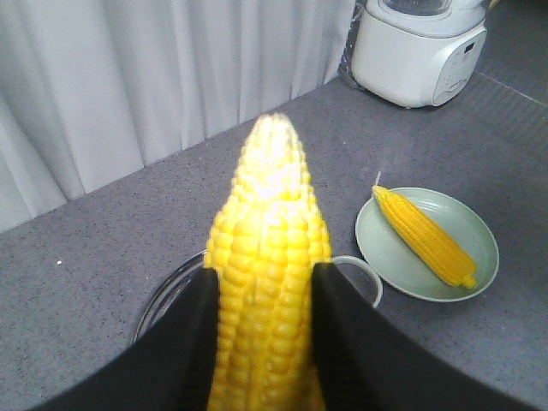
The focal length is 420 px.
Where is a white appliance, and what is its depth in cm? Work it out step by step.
Location: (417, 49)
Endpoints: (354, 53), (479, 53)
Size in the image = 479 - 354 = 125 px
Real size ≈ 23.4 cm
Depth = focal length * real size / size in the image = 420 * 23.4 / 125 = 78.6 cm
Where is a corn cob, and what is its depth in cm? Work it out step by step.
Location: (426, 239)
Endpoints: (373, 186), (473, 285)
Size in the image = sqrt((473 - 373)^2 + (285 - 186)^2) = 141 px
Real size ≈ 19.2 cm
Depth = focal length * real size / size in the image = 420 * 19.2 / 141 = 57.2 cm
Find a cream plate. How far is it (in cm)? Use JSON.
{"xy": [389, 256], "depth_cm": 60.4}
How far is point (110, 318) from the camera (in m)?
0.540
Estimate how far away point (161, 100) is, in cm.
69.3
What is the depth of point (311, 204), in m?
0.122
